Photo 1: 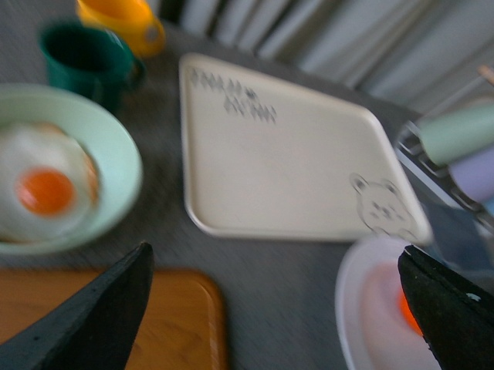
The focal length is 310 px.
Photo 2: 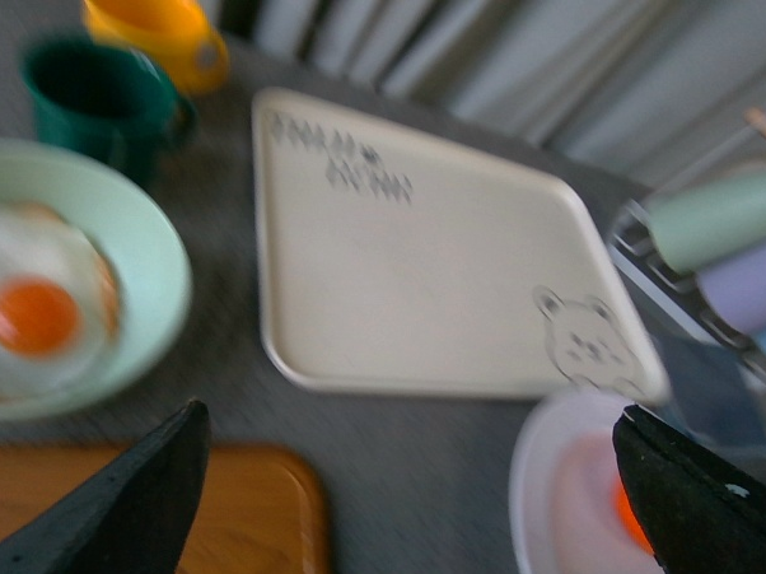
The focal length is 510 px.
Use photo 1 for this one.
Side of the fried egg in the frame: left.
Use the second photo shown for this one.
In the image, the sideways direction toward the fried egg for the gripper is left.
